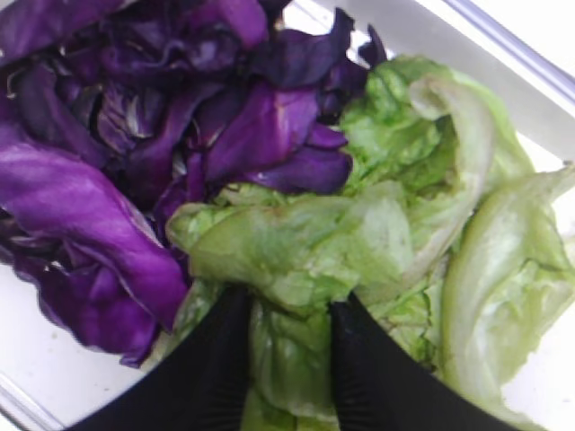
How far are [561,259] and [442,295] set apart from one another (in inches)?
1.25

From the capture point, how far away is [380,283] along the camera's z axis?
0.363ft

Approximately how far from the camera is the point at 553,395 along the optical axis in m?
0.144

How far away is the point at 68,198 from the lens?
12.5 centimetres

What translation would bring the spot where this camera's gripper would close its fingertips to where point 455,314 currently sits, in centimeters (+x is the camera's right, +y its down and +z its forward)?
(4.6, -0.2, 0.2)

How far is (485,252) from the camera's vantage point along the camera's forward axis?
120 mm

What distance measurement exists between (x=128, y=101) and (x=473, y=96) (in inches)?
3.66

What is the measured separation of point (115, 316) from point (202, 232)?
42 mm

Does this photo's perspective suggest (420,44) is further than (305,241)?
Yes

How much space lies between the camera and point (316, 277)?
0.105 meters

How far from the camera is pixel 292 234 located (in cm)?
10.7

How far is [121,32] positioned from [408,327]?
11.5 cm

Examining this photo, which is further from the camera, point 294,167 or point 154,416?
point 294,167

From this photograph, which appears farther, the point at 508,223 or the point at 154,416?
the point at 508,223

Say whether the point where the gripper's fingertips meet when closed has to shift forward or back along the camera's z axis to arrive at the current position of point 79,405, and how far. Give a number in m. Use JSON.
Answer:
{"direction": "forward", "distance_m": 0.033}

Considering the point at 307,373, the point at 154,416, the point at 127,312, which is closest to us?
the point at 154,416

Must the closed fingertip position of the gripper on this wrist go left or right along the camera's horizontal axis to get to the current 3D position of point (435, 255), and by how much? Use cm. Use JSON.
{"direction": "right", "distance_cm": 4.0}

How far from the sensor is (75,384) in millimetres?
152

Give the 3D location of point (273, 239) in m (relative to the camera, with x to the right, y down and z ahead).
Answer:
(-0.004, 0.009, 0.107)

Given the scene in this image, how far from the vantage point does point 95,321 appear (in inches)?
5.10

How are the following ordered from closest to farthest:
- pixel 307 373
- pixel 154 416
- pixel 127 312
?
pixel 154 416 < pixel 307 373 < pixel 127 312

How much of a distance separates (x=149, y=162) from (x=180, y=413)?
81 mm

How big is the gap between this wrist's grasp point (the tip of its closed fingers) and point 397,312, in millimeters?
35

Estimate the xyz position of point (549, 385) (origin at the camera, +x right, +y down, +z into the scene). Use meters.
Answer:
(0.085, 0.060, 0.144)

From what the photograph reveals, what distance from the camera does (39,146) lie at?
12.4 centimetres

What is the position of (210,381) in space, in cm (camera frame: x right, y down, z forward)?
(-1.3, 3.0, 7.5)

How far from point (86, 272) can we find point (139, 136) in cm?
4.3
